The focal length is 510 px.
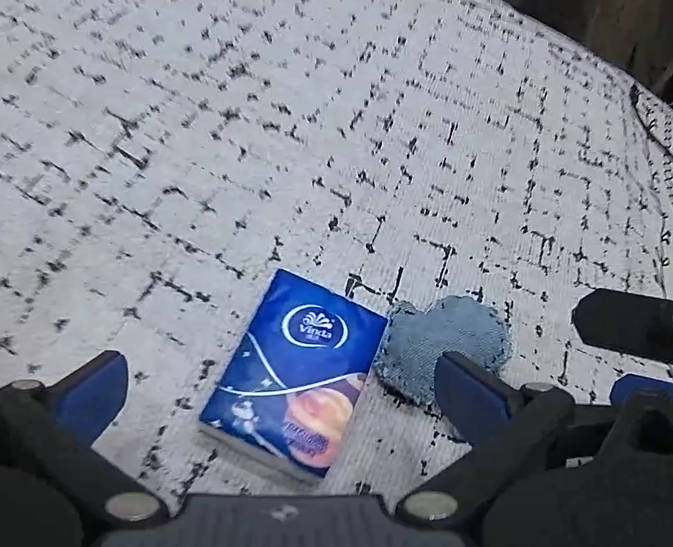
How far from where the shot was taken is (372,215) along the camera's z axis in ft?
0.848

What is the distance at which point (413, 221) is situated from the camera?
0.264m

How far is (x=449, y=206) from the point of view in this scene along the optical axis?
0.277 m

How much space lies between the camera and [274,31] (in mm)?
315

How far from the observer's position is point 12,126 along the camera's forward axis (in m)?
0.224

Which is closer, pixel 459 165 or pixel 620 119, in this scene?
pixel 459 165

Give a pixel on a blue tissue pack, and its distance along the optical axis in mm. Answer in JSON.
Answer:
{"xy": [298, 373], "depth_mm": 185}

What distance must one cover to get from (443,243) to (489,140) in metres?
0.102

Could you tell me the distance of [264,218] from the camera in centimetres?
24.0

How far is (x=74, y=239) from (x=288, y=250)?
9.8 cm

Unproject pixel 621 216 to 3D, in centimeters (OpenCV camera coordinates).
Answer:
(19.8, -3.5, 31.2)

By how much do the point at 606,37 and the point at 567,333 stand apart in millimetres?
670

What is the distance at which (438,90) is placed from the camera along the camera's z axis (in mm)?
330

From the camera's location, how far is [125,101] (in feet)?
0.827

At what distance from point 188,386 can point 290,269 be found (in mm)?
70

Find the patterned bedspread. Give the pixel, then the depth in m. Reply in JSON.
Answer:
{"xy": [220, 87], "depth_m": 0.276}

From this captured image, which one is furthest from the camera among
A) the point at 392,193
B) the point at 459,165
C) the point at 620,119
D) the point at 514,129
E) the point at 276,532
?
the point at 620,119

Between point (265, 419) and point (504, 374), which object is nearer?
point (265, 419)

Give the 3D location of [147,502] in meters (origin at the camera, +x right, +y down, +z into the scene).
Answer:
(-0.025, 0.032, 0.061)
